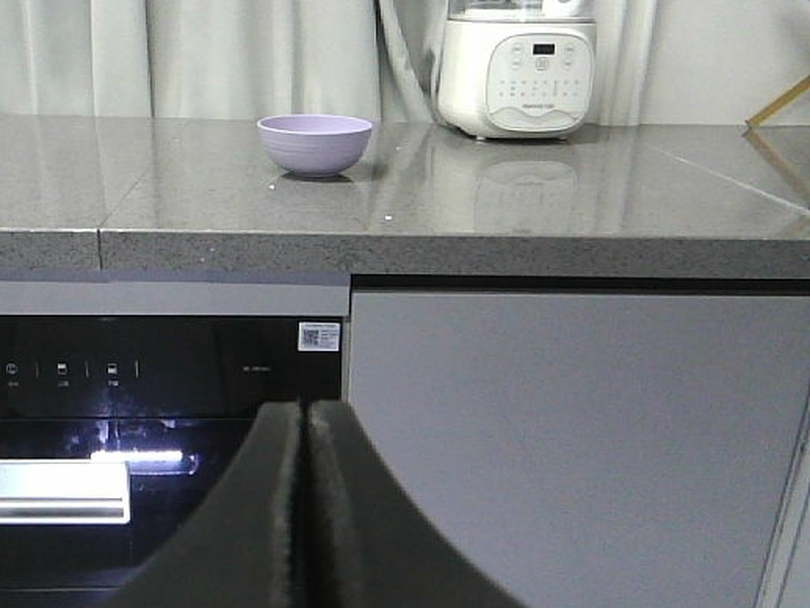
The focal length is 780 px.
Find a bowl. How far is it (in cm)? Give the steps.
Pixel: (315, 143)
Endpoints: (263, 145), (367, 145)
Size in pixels = 367 - 263 = 104 px
Actual size ≈ 11.7 cm
Depth = focal length * actual size / size in pixels = 780 * 11.7 / 104 = 87.8 cm
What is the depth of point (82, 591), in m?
0.842
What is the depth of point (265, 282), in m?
0.725
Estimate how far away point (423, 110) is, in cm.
131.0
